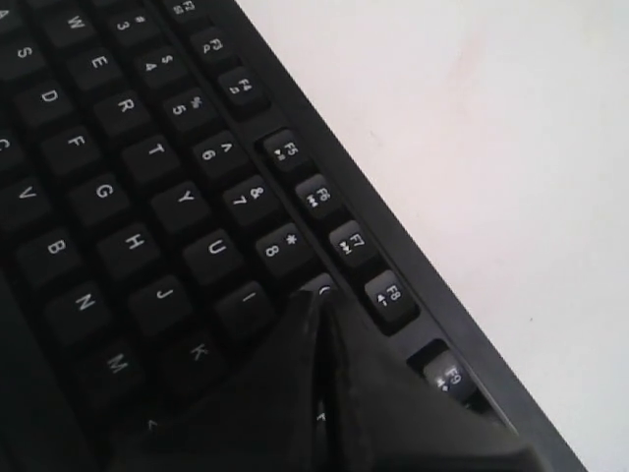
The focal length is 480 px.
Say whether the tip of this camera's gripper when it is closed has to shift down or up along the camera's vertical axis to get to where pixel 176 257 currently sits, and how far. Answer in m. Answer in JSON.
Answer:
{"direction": "up", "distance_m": 0.021}

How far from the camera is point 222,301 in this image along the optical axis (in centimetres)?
13.9

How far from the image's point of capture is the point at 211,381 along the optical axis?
13.1cm

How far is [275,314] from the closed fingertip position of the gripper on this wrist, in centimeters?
2.4

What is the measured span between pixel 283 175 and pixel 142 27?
0.239 ft

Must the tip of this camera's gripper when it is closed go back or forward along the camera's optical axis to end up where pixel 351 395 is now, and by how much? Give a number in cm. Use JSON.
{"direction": "back", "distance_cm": 5.0}

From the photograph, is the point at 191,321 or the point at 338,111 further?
the point at 338,111

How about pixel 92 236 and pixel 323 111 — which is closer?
pixel 92 236

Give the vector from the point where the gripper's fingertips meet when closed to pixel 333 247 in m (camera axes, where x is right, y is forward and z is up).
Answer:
(0.005, 0.029, 0.024)

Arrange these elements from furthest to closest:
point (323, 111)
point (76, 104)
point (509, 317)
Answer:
point (323, 111), point (509, 317), point (76, 104)

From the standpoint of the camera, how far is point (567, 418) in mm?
167

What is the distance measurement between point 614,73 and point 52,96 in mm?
237

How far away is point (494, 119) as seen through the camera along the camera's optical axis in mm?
211

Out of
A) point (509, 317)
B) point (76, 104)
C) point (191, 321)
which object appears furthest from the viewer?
point (509, 317)

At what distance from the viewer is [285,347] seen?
0.285 ft

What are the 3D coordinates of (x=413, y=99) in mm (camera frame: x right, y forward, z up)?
(43, 208, 49)

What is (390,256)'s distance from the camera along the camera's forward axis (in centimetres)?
15.4

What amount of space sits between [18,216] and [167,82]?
0.202 feet

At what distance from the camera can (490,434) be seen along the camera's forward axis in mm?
58

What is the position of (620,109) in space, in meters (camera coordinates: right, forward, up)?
(0.138, 0.221, 0.048)

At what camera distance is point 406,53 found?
0.22 metres

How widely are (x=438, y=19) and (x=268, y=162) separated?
12.5 centimetres

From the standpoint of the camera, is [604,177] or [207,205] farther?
[604,177]

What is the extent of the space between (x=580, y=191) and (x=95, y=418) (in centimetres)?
19.3

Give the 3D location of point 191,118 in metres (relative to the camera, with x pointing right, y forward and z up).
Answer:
(-0.040, 0.159, 0.032)

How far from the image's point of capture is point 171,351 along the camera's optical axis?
0.13 m

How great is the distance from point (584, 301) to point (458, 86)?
0.10 meters
